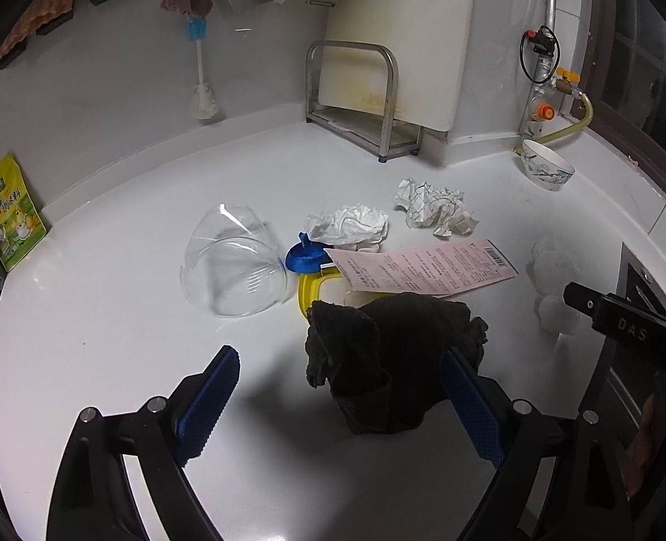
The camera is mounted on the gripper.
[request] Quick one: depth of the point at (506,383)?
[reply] 0.162 m or so.
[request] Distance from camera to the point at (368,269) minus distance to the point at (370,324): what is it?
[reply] The point at (368,269) sits 0.075 m further back.
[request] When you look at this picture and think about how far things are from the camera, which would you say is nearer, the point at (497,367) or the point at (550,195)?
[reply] Looks like the point at (497,367).
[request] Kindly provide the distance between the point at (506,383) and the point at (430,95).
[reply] Around 0.310 m, point to point.
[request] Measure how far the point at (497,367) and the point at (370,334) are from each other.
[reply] Around 0.137 m, point to point.
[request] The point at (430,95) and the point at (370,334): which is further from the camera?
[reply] The point at (430,95) is the more distant one.
